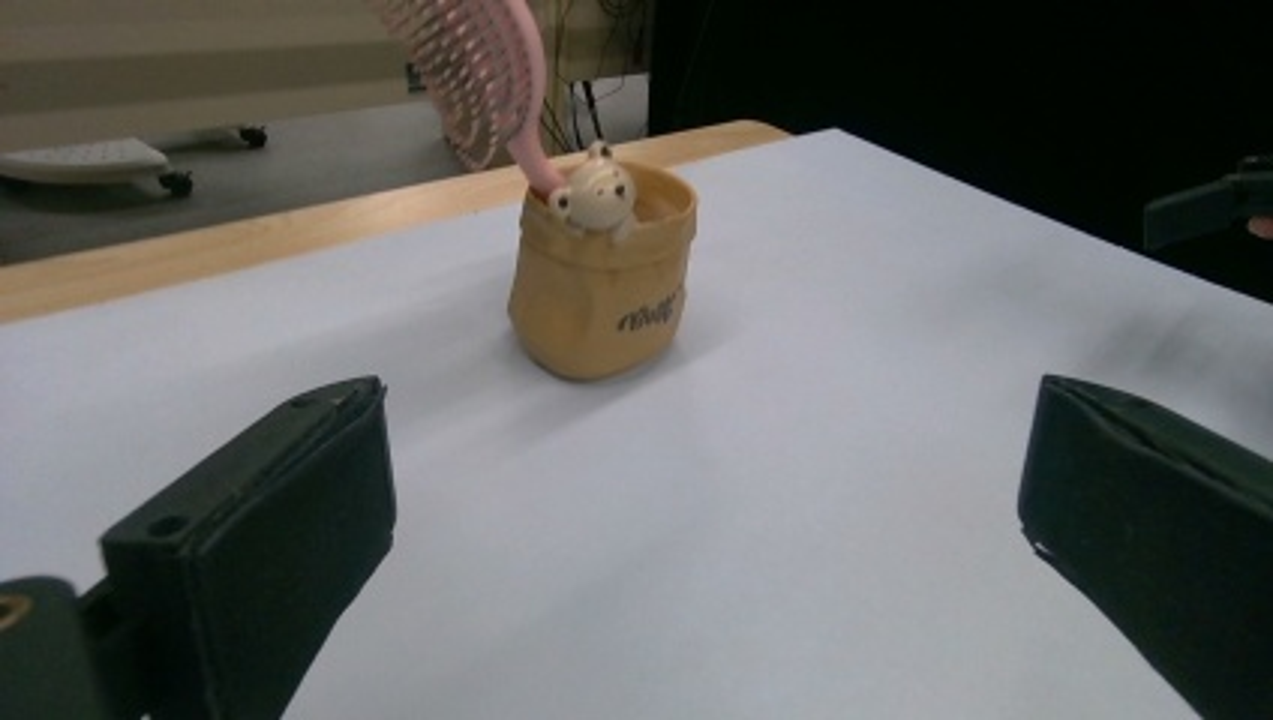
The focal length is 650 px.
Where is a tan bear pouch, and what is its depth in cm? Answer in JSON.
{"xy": [598, 286], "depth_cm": 27.1}
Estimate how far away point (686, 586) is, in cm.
22.4
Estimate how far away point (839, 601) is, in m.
0.226
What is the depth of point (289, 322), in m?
0.313
